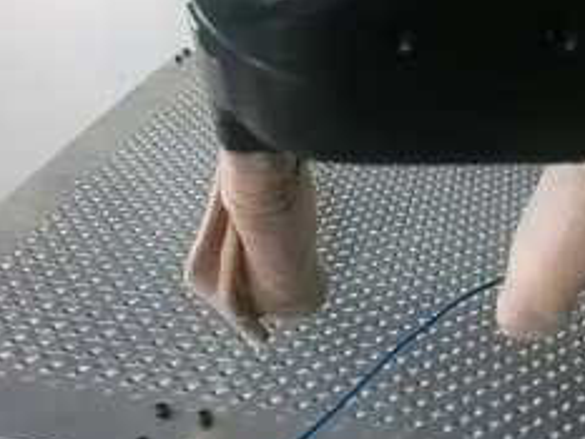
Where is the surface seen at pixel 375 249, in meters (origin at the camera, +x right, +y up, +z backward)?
(0.074, -0.027, -0.681)

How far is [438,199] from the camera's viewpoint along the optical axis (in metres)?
0.757

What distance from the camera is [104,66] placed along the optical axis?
161.3cm

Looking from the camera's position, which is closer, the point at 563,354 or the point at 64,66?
the point at 563,354

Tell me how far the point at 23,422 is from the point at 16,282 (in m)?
0.162

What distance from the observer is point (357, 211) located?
735 millimetres

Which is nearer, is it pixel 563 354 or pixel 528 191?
pixel 563 354

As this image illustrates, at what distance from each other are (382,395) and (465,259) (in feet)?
0.655

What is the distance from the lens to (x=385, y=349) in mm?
551

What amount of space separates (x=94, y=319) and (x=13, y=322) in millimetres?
57

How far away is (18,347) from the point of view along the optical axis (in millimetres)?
563

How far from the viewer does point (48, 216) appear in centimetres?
72.1

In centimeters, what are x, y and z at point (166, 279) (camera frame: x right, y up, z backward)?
(-10.0, -4.9, -63.0)

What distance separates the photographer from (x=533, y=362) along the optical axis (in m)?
0.534

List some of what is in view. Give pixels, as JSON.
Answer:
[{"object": "cable", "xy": [362, 382]}]

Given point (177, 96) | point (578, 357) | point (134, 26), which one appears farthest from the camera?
point (134, 26)

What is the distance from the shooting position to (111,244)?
0.676m
